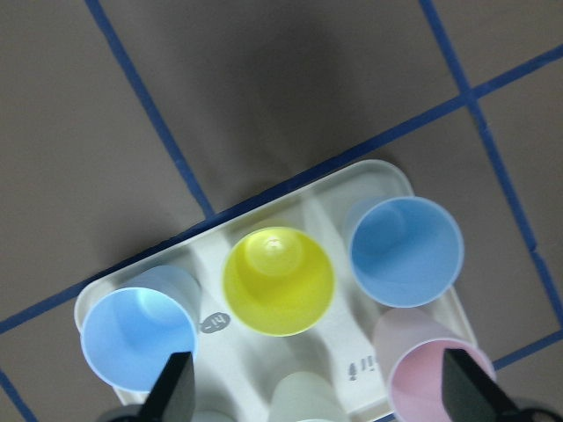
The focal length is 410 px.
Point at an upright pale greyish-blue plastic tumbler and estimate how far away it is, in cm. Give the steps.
Location: (406, 251)
Opposite edges: (349, 252), (464, 252)
Size in the image = 464 - 349 = 115 px
Real size ≈ 8.7 cm
Distance = focal length · real size / size in the image = 410 · 8.7 / 115 = 31.0 cm
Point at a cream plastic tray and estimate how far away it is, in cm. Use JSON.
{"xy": [387, 180], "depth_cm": 34.1}
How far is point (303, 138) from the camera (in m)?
0.34
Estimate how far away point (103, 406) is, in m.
0.36
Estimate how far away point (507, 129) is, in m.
0.34
